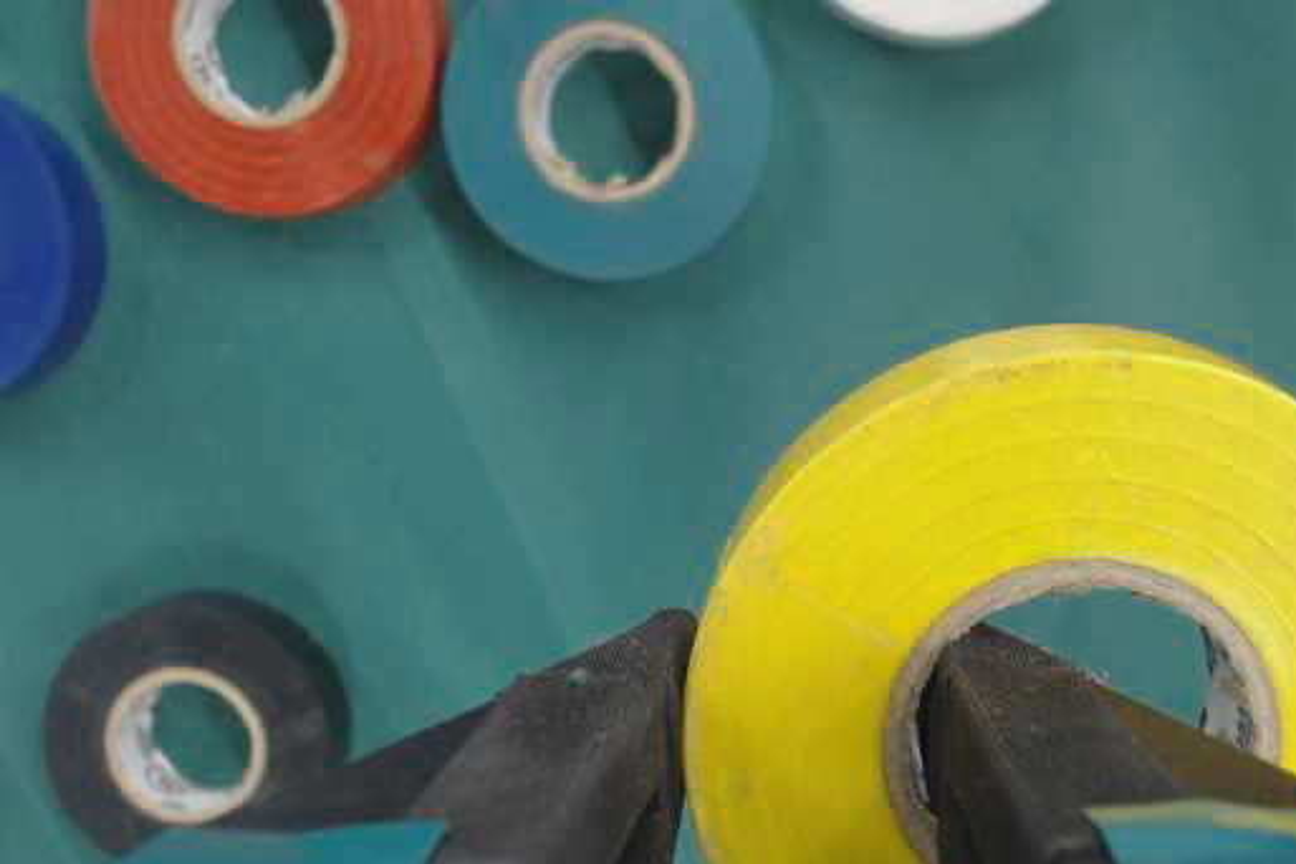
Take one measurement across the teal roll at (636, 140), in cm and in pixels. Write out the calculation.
Physical size ≈ 6.9 cm
Edges: (448, 140), (766, 140)
Apparent size = 766 - 448 = 318 px
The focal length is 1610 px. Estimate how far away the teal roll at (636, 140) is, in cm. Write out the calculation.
Distance from the camera = focal length × physical size / apparent size = 1610 × 6.9 / 318 = 34.9 cm
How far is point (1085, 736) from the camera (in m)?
0.11
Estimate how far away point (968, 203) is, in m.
0.37
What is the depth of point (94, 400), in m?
0.38
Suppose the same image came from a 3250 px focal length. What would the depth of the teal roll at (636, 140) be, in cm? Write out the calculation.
Distance from the camera = focal length × physical size / apparent size = 3250 × 6.9 / 318 = 70.5 cm
